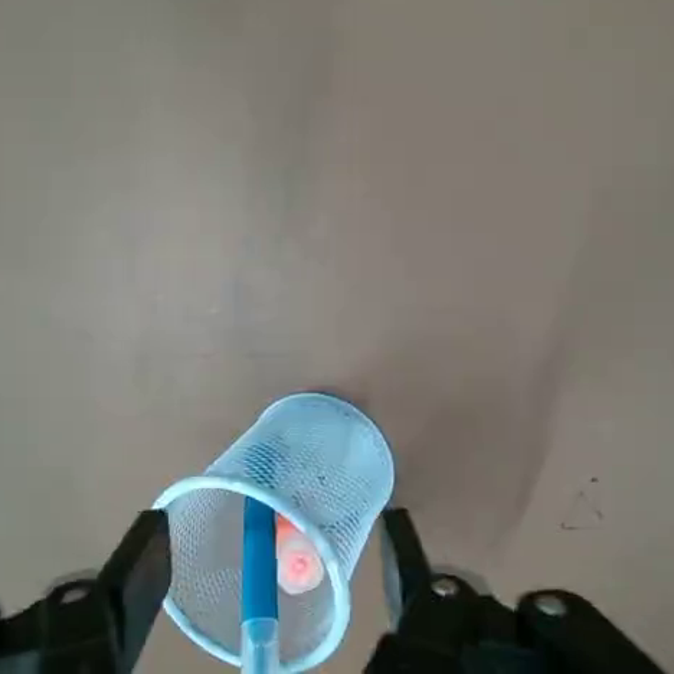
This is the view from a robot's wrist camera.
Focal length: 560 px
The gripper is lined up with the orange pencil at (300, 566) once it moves five millimetres right and fifty-four millimetres down.
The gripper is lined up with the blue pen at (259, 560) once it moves eleven millimetres left and forty-six millimetres down.
